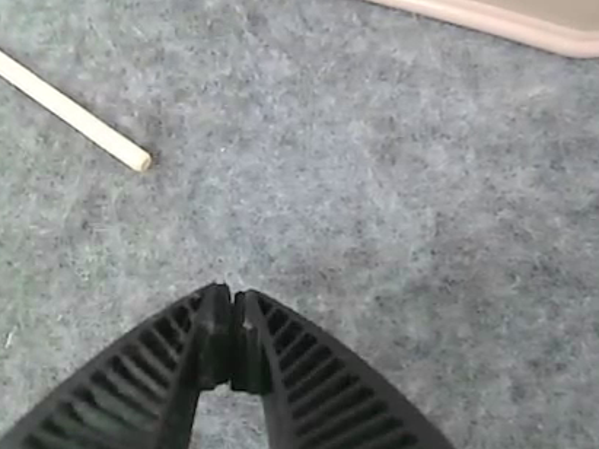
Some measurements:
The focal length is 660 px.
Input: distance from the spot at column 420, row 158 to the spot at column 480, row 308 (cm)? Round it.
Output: 4cm
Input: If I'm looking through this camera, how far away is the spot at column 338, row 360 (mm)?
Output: 107mm
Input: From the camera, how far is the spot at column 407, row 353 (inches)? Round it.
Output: 6in
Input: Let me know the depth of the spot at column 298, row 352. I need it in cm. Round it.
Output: 11cm
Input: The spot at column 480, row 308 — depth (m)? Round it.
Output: 0.16m
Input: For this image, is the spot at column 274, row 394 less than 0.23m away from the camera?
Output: yep
